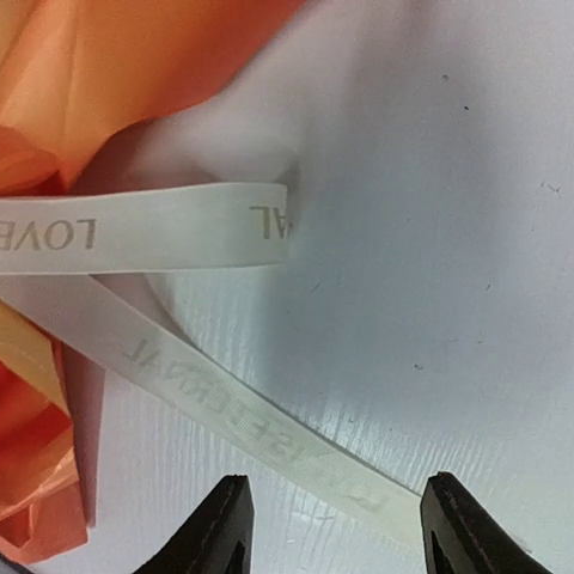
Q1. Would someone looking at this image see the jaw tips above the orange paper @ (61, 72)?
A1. No.

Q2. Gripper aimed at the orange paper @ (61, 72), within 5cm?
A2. no

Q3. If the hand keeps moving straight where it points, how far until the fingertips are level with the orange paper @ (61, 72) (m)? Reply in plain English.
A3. The forward offset of the orange paper @ (61, 72) from the gripper's fingertips along the approach axis is 0.026m.

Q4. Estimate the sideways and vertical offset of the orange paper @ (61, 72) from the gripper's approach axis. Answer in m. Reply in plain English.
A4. In the gripper's own frame, pointing the fingers straight at the orange paper @ (61, 72) calls for a shift of 0.066m left and 0.100m up.

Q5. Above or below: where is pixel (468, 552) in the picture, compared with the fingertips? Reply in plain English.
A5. Pixel (468, 552) appears below the fingertips in the picture.

